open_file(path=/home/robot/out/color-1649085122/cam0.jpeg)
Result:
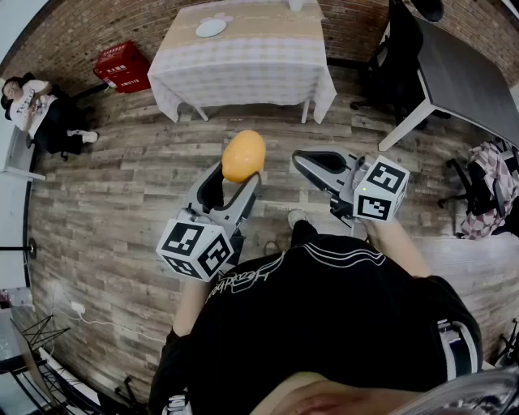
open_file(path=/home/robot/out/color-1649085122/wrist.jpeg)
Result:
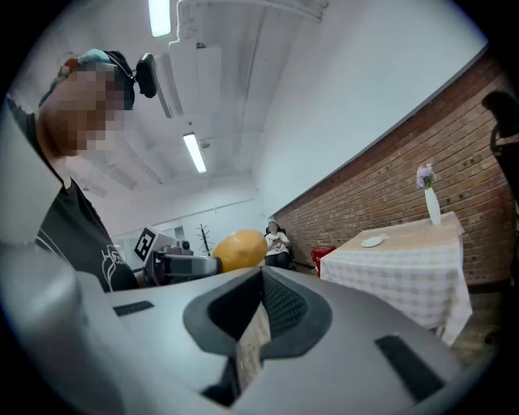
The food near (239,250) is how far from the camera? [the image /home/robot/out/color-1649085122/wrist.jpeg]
0.16 m
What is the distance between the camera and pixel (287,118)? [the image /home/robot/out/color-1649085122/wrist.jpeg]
1.64 m
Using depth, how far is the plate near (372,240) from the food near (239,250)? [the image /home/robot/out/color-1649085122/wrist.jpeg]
0.97 m
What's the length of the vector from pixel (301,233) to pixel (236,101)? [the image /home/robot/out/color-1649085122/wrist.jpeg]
2.81 m
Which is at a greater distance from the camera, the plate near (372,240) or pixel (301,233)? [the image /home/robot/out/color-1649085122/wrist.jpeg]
Pixel (301,233)
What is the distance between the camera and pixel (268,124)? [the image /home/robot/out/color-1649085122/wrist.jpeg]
2.26 m
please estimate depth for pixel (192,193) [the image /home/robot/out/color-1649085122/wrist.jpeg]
3.61 m
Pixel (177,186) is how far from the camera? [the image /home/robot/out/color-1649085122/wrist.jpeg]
3.60 m
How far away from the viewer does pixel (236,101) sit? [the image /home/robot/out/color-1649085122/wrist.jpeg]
1.74 m
